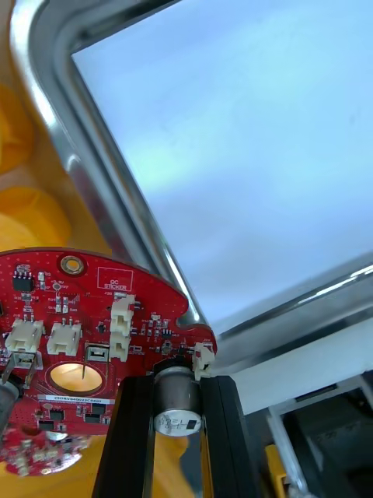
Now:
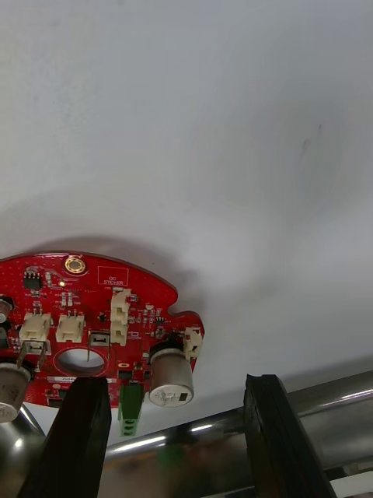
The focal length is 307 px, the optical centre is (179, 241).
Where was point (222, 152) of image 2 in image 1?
[309, 130]
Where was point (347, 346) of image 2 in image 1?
out of view
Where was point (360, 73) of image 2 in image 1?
out of view
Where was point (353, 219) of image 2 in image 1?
out of view
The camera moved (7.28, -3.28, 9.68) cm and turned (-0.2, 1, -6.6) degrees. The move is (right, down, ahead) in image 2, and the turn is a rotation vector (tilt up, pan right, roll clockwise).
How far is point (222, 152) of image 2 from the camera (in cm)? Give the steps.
Same point in image 1: (309, 130)
Lens distortion: small
Without the rotation = (309, 130) rotated by (0.2, -1, 6.6) degrees = (315, 145)
Shift in x = 315 − 222 = 93 px
Pixels from centre = 315 − 179 = 136 px
Depth = (focal length × move right − pixels from centre × move ahead) ÷ shift = (307 × 7.28 − 136 × 9.68) ÷ 93 = (2234.96 − 1316.48) ÷ 93 = 918.48 ÷ 93 = 9.9 cm
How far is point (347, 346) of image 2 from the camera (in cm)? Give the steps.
Same point in image 1: out of view, so can't triangulate
Depth by eye ≈ 13.8 cm
